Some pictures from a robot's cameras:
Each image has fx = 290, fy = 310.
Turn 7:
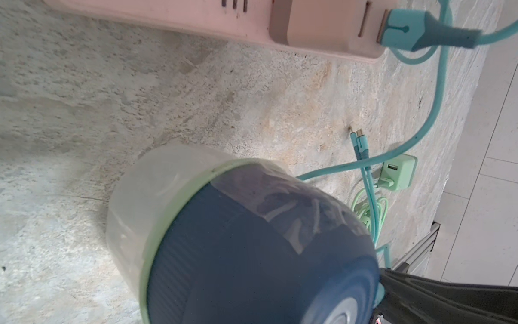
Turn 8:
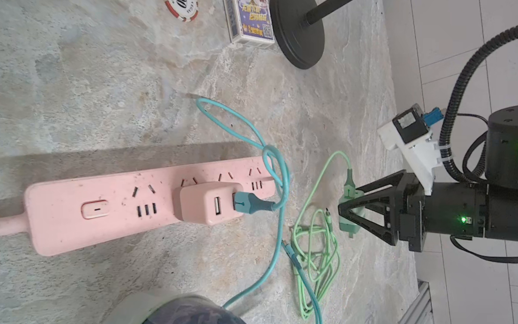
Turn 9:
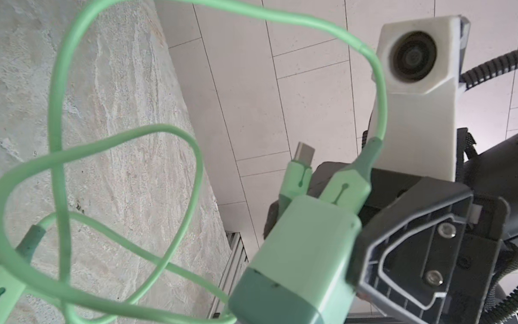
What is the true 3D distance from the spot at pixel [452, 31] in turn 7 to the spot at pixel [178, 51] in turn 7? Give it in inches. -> 4.7
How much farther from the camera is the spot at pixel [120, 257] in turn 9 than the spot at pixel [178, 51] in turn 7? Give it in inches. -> 6.5
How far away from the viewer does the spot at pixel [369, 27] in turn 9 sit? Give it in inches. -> 19.5
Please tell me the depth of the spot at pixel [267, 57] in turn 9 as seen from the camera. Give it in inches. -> 20.9
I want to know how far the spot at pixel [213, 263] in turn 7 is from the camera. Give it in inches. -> 3.4
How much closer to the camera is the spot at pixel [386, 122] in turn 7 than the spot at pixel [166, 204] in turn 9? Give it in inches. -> 2.6
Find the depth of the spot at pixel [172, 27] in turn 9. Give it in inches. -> 20.6
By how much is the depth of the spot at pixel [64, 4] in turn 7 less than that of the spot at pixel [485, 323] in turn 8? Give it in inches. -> 23.4
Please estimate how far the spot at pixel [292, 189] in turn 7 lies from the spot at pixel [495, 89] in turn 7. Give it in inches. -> 28.3
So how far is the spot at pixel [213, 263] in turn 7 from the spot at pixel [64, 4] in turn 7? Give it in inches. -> 3.5
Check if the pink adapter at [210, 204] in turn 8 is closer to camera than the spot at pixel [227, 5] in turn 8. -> yes
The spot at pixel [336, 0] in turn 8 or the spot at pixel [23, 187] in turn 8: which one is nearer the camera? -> spot at pixel [23, 187] in turn 8
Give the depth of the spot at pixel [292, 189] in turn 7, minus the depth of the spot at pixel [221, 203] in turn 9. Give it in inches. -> -22.3
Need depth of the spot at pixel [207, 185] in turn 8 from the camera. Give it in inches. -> 8.4
